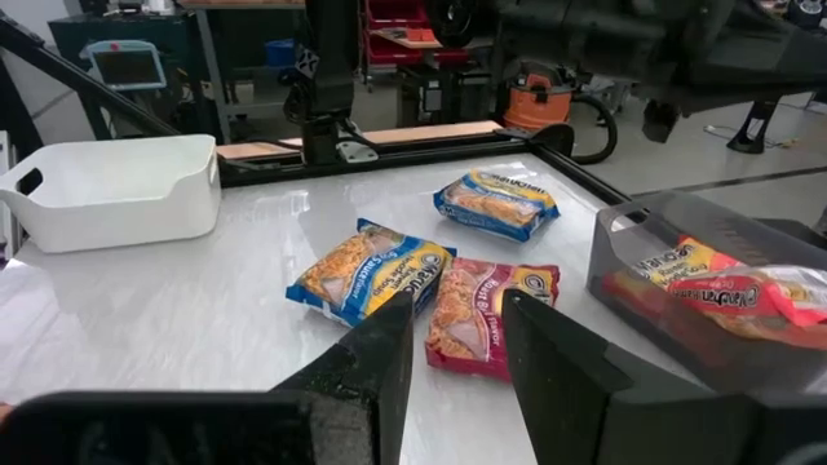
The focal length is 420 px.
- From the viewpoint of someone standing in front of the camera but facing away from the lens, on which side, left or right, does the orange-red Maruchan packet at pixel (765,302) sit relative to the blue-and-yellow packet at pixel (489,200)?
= right
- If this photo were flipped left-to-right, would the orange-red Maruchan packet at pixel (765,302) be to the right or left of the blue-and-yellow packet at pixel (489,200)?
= left
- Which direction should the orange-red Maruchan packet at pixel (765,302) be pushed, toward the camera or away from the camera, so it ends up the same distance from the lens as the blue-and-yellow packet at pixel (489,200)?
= away from the camera
